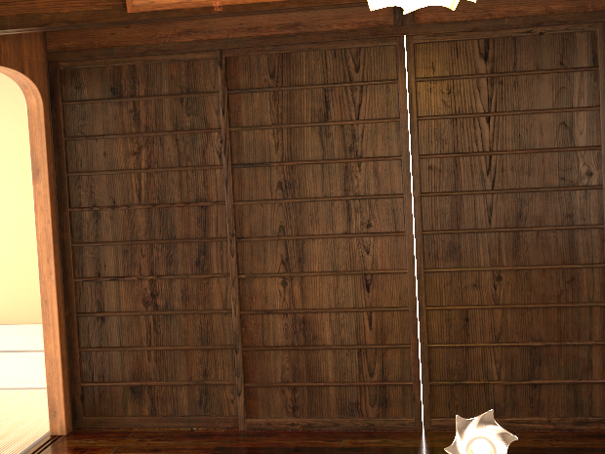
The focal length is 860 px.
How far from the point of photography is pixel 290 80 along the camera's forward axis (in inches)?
173

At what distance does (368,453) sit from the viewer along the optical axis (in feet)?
13.7

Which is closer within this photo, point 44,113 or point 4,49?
point 4,49

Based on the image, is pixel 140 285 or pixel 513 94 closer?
pixel 513 94

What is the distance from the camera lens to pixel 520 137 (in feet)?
14.0

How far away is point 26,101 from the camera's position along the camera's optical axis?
452cm

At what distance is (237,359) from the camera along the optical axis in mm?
4576

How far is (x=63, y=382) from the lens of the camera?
467 centimetres

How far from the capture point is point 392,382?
14.7ft

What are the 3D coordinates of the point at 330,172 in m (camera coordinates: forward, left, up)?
(4.42, -0.14, 0.28)

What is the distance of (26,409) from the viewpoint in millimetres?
5205

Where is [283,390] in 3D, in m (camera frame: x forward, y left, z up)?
(4.58, 0.10, -0.85)

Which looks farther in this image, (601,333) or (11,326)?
(11,326)

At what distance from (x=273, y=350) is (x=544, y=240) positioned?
1.49 meters

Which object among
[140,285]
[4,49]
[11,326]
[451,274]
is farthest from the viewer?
[11,326]

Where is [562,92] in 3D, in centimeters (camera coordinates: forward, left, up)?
(421, -127, 66)

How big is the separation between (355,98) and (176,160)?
1.01 m

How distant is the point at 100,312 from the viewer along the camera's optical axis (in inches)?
186

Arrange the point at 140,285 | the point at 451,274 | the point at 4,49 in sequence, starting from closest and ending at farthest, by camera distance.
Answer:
the point at 4,49, the point at 451,274, the point at 140,285

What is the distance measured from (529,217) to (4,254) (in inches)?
206

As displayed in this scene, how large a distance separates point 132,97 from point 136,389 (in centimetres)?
158

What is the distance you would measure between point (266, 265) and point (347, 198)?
552mm

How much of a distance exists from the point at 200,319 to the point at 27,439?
112cm
